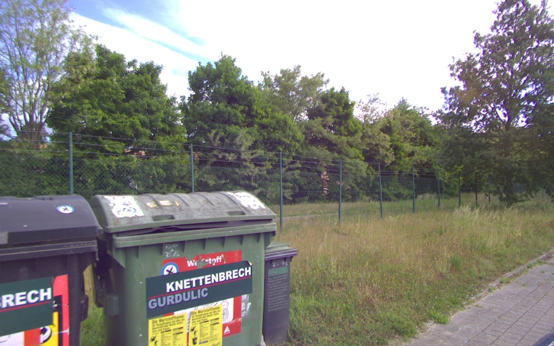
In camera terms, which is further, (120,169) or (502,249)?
(120,169)

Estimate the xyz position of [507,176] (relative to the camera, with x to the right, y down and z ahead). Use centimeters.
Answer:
(1419, 24, 2312)

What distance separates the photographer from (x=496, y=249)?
311 inches

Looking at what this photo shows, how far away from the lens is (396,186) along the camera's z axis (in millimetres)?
41034

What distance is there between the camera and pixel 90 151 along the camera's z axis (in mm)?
17799

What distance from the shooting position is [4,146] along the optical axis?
16059mm

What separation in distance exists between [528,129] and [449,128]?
11.6 ft

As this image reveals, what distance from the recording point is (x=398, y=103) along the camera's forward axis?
4765 cm

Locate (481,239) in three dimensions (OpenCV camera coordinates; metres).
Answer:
(4.58, 1.46, 8.29)

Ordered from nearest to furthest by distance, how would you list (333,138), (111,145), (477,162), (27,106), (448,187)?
(27,106), (111,145), (477,162), (333,138), (448,187)

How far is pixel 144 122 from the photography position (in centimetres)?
1960

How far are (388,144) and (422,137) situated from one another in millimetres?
14807

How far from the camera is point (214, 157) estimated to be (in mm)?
24155

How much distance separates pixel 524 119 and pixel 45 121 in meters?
27.1

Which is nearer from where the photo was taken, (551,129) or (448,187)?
(551,129)

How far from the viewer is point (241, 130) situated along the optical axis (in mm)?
22900

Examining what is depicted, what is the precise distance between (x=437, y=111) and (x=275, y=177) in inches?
461

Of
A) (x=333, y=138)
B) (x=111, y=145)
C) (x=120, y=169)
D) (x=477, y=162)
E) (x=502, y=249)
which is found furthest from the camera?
(x=333, y=138)

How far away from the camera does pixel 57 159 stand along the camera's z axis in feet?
59.6

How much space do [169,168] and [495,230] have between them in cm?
1562

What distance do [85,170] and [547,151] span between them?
86.1ft

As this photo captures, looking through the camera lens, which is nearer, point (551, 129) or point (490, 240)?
point (490, 240)

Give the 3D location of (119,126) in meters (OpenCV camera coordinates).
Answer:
(-8.28, -2.36, 17.94)
